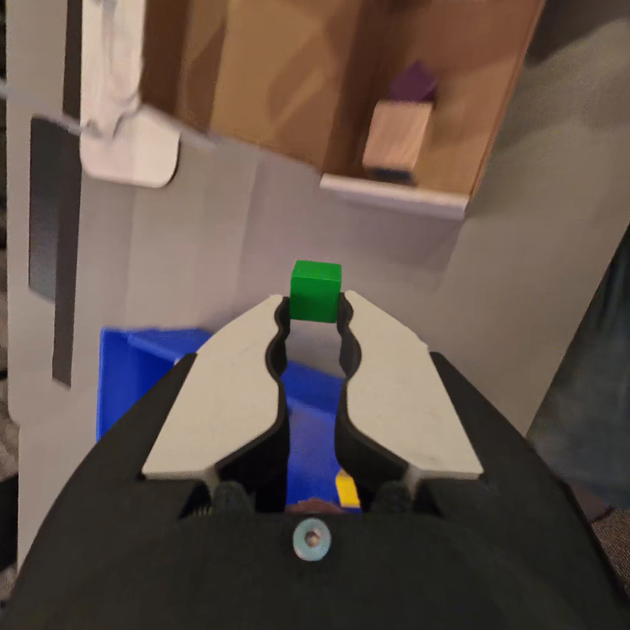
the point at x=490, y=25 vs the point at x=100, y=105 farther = point at x=100, y=105
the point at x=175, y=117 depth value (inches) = 8
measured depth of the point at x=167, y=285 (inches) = 15
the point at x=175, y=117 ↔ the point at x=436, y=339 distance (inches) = 10
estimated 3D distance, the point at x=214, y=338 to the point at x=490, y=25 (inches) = 12
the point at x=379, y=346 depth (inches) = 4
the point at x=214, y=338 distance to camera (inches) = 4
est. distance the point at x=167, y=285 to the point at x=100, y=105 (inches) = 9
